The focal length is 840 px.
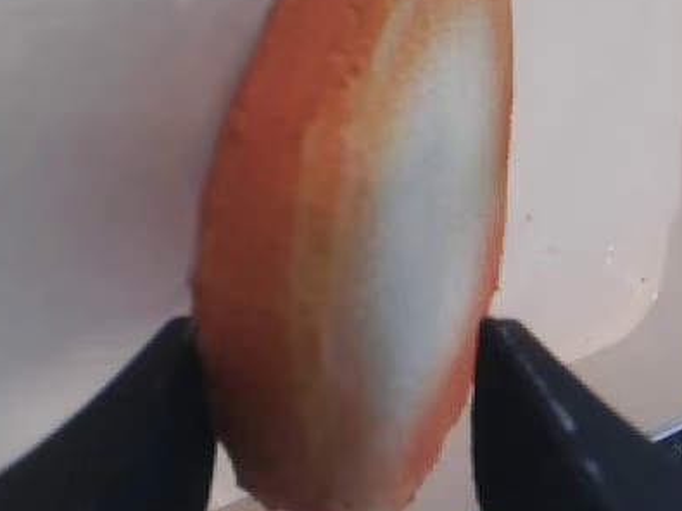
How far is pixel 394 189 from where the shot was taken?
109 mm

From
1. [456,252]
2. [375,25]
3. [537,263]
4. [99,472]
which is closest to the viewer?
[99,472]

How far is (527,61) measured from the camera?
0.593 feet

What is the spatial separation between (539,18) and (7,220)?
113 mm

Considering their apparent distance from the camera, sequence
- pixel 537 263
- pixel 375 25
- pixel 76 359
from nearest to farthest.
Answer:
pixel 375 25 < pixel 76 359 < pixel 537 263

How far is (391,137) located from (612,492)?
0.163ft

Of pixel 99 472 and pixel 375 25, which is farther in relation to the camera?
pixel 375 25

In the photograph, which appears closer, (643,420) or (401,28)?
(401,28)

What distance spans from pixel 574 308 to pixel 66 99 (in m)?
0.144

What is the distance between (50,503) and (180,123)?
0.084 m

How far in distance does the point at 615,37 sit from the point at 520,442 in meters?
0.122

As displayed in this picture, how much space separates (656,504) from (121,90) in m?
0.103

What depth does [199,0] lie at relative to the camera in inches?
5.50

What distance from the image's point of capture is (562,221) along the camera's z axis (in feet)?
0.686

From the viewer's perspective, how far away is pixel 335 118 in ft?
0.334

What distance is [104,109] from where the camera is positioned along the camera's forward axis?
14.0cm

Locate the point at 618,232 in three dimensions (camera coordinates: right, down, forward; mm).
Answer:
(72, -6, 221)

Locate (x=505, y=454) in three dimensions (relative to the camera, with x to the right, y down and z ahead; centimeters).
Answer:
(2.0, 2.4, 10.9)

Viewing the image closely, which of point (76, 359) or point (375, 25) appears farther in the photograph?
point (76, 359)

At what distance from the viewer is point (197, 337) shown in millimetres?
110

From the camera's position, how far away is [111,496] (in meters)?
0.078

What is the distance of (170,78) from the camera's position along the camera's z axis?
0.469 ft

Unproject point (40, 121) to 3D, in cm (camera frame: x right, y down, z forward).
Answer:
(-4.9, -2.2, 13.6)
